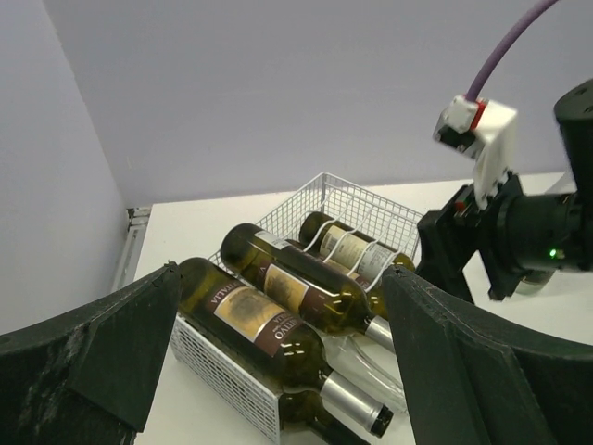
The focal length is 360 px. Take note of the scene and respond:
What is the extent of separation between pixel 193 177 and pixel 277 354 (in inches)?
22.25

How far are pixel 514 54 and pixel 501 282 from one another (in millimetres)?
674

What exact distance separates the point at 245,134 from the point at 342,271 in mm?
381

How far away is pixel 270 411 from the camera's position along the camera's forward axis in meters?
0.384

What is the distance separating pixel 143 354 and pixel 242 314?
0.283 m

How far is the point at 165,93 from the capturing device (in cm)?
69.7

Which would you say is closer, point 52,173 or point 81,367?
point 81,367

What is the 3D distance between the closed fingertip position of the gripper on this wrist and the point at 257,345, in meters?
0.246

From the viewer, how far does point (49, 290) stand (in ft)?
1.652

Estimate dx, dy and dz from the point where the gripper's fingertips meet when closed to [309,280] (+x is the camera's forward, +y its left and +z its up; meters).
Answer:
(0.286, -0.018, -0.045)

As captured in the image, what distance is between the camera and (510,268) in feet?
0.899

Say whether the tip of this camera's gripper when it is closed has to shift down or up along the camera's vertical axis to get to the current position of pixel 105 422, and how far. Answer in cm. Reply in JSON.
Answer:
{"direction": "down", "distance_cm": 3.1}

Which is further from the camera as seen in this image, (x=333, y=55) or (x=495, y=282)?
(x=333, y=55)

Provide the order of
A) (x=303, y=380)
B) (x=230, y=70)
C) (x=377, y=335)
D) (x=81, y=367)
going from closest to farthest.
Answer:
(x=81, y=367)
(x=303, y=380)
(x=377, y=335)
(x=230, y=70)

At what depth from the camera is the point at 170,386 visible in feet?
1.681

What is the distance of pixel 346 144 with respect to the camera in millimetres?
822

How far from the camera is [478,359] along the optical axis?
0.074 meters

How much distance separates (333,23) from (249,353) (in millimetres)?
587

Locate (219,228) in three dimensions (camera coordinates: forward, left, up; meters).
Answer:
(0.773, 0.170, -0.003)

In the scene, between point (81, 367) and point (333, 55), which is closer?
point (81, 367)

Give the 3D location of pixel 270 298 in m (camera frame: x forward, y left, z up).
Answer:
(0.469, 0.037, -0.092)

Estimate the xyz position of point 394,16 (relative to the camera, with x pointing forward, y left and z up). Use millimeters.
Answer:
(661, -175, 388)

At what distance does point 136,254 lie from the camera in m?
0.737

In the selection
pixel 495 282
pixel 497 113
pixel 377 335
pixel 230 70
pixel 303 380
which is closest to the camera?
pixel 497 113

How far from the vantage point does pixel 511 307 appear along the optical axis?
24.35 inches

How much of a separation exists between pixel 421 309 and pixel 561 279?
723 millimetres

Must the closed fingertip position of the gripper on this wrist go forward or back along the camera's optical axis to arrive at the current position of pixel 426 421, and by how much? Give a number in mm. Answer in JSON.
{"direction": "back", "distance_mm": 46}
